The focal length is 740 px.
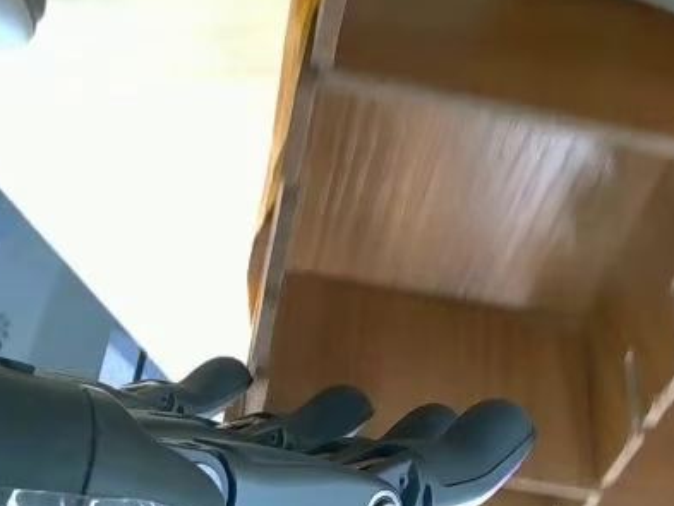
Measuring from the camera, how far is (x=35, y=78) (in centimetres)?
26.0

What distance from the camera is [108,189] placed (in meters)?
0.316

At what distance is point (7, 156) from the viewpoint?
302 mm

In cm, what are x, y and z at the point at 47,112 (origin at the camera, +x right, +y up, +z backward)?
(-11.0, 5.3, -27.6)

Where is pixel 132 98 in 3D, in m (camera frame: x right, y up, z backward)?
(-0.074, 0.056, -0.266)

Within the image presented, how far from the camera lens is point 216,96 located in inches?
10.30

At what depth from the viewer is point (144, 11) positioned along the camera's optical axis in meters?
0.230

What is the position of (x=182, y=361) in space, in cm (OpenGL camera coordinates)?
(-10.2, -7.1, -48.4)

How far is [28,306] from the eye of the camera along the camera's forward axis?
1.169 meters

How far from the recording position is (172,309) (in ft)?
1.363

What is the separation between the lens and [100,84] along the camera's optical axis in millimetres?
261

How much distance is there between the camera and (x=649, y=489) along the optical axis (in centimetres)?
24.4
